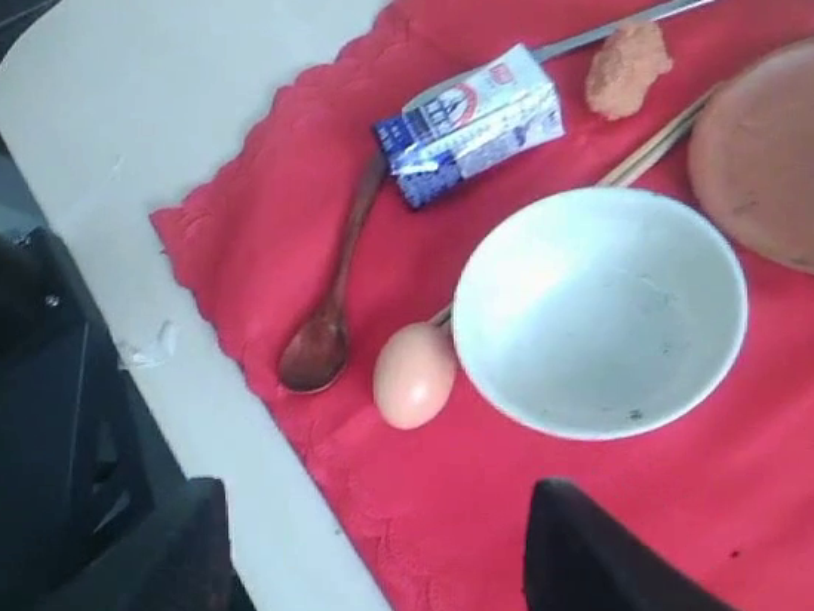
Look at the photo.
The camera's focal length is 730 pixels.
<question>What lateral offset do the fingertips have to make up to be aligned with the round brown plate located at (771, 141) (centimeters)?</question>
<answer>right 21.0 cm</answer>
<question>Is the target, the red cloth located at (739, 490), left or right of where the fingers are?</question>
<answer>right</answer>
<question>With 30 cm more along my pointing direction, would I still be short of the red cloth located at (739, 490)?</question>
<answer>no</answer>
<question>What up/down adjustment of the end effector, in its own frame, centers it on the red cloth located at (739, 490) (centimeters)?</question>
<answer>down 11.0 cm</answer>
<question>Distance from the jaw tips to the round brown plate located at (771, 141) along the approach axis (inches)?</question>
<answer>around 11.5 in</answer>
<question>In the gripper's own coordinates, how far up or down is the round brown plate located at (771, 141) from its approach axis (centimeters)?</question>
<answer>up 2.9 cm</answer>
